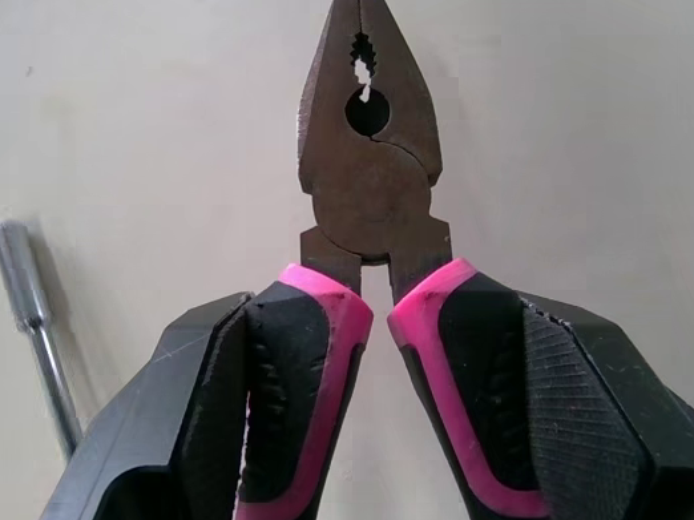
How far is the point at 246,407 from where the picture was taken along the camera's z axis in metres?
0.079

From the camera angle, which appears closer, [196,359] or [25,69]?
[196,359]

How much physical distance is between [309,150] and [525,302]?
0.151 feet

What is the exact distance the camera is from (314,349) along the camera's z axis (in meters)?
0.080

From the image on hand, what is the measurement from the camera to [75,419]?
0.470 feet

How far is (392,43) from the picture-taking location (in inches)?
3.91

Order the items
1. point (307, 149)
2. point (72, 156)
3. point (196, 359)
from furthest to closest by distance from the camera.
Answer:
point (72, 156) → point (307, 149) → point (196, 359)

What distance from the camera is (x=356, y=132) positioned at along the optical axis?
0.316 feet

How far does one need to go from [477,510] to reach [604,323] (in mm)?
33

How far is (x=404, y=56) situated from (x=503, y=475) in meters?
0.074

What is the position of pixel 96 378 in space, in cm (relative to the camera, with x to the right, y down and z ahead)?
(-7.1, 3.3, 14.5)

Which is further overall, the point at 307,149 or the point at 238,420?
the point at 307,149

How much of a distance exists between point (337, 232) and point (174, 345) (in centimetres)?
3.6

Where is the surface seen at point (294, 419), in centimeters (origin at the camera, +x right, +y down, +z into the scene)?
(-0.8, 2.5, 8.1)

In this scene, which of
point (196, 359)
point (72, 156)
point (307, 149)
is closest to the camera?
point (196, 359)

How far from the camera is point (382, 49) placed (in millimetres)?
99

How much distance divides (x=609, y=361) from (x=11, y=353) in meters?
0.157

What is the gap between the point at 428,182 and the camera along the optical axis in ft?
0.310

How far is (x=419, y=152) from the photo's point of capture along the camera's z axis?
0.095 meters

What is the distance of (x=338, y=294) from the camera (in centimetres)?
8.1

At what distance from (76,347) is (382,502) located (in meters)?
0.095

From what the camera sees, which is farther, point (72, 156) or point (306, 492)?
point (72, 156)

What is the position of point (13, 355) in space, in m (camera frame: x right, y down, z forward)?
(-0.098, 0.028, 0.150)
